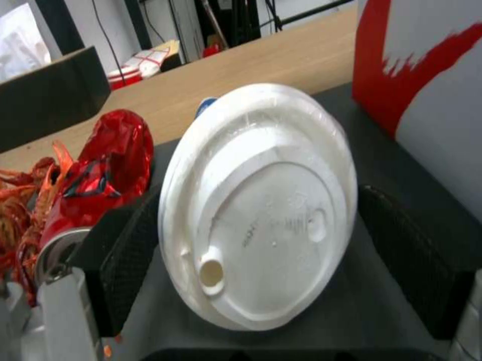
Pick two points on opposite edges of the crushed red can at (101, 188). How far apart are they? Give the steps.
True size ≈ 12.8 cm
Edges: (62, 258), (142, 119)
Size in pixels = sqrt((142 - 62)^2 + (258 - 119)^2) = 160 px
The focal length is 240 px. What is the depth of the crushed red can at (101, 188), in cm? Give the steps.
Distance from the camera = focal length * true size / size in pixels = 240 * 12.8 / 160 = 19.2 cm
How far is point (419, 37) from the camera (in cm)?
13.3
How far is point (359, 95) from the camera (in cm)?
21.7
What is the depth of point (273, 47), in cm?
42.1
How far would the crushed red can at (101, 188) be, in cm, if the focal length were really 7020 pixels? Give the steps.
Distance from the camera = focal length * true size / size in pixels = 7020 * 12.8 / 160 = 561.6 cm
